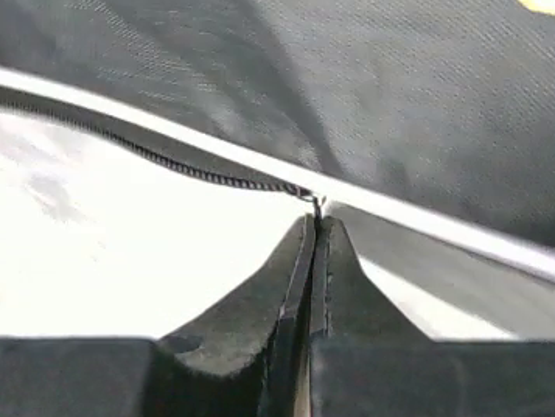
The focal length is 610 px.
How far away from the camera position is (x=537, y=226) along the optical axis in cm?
12.4

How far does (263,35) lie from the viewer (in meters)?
0.14

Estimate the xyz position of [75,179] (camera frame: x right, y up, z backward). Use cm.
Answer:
(-6.9, 1.0, -21.6)

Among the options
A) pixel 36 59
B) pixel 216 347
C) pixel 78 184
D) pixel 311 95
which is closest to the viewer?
pixel 216 347

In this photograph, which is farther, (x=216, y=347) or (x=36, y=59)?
(x=36, y=59)

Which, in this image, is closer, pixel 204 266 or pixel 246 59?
pixel 246 59

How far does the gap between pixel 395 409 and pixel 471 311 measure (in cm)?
12.4

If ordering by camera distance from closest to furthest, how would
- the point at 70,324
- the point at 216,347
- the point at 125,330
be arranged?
the point at 216,347 < the point at 125,330 < the point at 70,324

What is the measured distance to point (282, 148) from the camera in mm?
155

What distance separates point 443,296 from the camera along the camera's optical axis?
150mm

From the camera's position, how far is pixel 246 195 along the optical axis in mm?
168

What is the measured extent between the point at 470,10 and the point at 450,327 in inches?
3.18

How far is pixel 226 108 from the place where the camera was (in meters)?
0.16

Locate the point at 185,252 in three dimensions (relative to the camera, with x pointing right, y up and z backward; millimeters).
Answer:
(-28, -14, -198)

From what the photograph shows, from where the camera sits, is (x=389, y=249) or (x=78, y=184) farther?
(x=78, y=184)

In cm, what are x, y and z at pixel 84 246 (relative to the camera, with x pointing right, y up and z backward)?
(-7.1, -1.4, -23.7)

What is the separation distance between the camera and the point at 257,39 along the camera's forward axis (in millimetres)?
140

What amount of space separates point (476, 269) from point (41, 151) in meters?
0.15

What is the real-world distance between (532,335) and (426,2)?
0.265 ft

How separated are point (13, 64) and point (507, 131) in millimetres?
148

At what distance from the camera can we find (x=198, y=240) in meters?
0.19

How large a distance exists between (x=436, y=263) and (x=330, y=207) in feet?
0.10

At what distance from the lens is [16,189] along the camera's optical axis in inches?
9.74
